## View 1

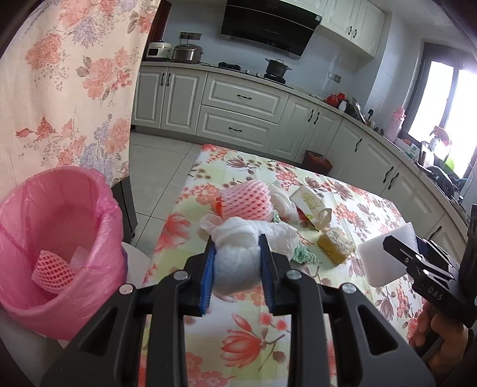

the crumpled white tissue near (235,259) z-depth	0.10 m
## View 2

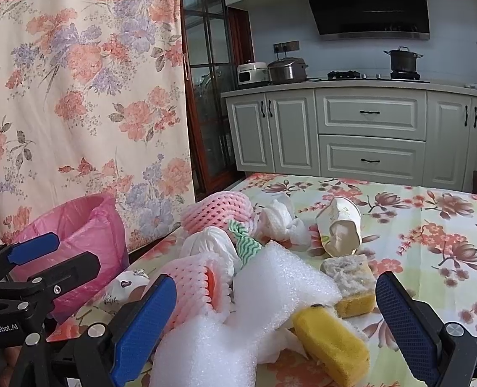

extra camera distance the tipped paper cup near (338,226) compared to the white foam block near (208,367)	0.15 m
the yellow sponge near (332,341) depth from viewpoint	0.14 m
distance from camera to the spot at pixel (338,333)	0.15 m
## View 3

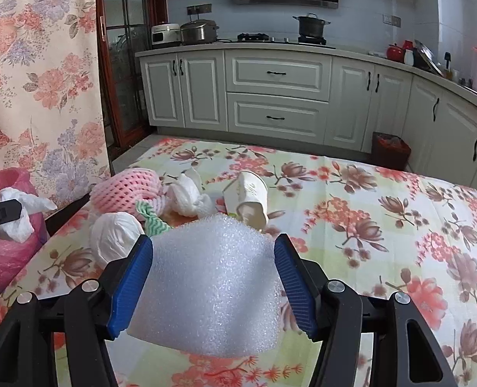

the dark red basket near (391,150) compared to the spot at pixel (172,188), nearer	the spot at pixel (172,188)
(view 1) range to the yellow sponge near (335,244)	0.29 m
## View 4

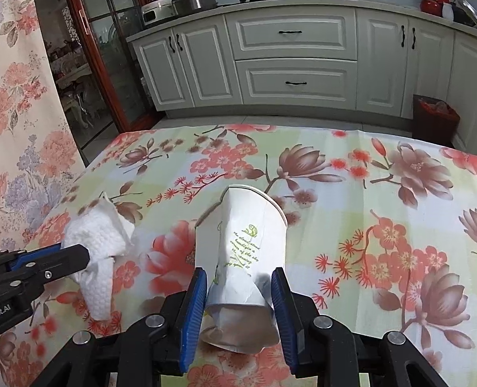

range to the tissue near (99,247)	0.16 m
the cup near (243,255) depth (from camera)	0.12 m
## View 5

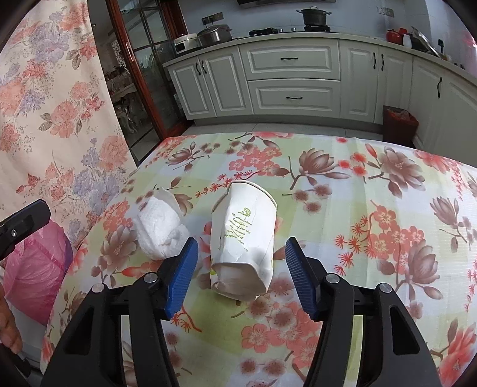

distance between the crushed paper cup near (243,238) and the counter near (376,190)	0.16 m
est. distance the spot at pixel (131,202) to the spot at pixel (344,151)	0.32 m
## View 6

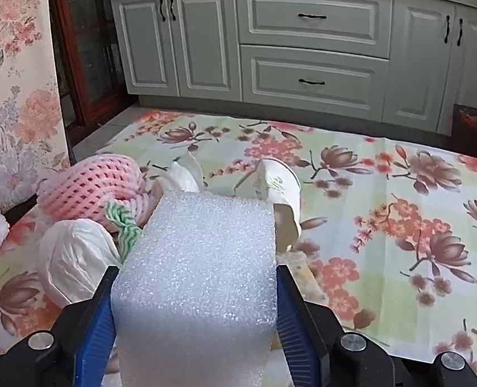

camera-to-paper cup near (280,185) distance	0.31 m
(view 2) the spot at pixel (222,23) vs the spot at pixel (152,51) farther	the spot at pixel (222,23)
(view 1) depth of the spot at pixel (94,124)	0.35 m
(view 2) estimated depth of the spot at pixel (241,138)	2.11 m
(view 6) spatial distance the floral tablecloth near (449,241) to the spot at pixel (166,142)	0.37 m
